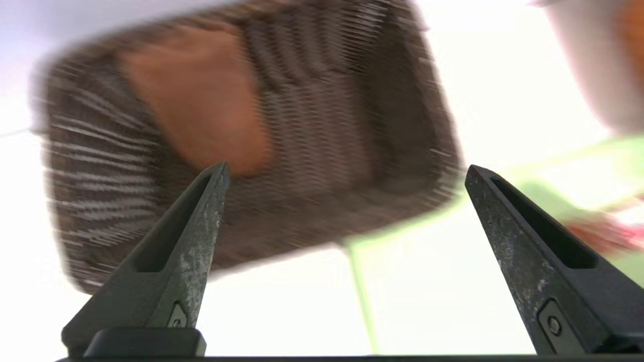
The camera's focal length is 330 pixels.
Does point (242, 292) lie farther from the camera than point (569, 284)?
yes

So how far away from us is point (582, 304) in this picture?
6.7 centimetres

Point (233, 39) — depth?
23.5 centimetres

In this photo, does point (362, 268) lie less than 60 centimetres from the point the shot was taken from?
yes

